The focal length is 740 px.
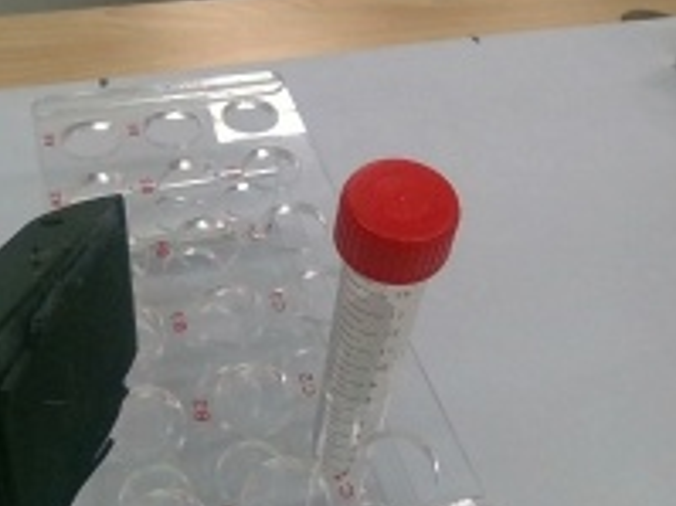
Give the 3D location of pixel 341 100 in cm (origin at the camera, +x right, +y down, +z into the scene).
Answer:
(0.2, -7.4, 35.5)

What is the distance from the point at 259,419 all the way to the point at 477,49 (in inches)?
11.58

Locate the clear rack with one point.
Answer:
[178,161]

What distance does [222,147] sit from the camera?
0.219m

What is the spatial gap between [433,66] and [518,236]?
122 millimetres

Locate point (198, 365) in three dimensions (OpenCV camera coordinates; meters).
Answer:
(-0.032, 0.025, 0.169)

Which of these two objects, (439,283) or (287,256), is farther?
(439,283)

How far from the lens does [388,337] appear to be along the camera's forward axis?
14.4 cm

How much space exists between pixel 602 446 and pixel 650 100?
8.34 inches

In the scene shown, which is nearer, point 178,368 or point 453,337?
point 178,368

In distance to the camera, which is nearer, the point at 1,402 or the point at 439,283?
the point at 1,402

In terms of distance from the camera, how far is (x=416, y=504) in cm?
14.9

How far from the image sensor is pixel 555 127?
1.168ft

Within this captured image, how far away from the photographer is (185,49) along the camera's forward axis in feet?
1.338

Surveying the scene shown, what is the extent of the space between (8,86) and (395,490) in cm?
31.2

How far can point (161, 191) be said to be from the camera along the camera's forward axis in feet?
0.666

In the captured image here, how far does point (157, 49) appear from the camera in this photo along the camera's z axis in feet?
1.330

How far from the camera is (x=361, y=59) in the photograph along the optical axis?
380mm
